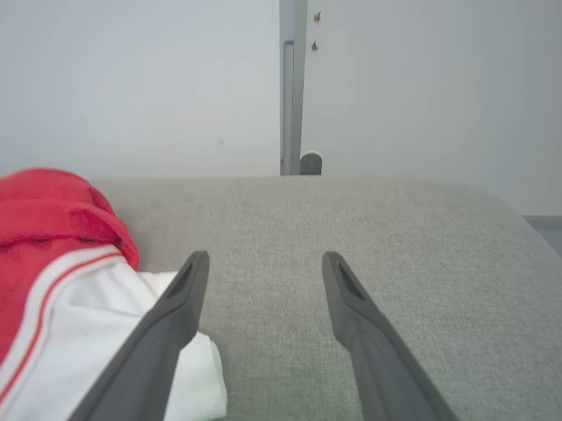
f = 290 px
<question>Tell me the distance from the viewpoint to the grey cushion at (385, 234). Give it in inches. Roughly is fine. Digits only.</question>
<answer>10</answer>
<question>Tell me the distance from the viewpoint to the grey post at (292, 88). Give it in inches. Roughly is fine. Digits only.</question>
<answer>18</answer>
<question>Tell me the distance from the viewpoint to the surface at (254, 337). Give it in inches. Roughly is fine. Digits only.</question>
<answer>7</answer>
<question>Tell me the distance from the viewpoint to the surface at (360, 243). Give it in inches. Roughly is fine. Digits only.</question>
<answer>10</answer>
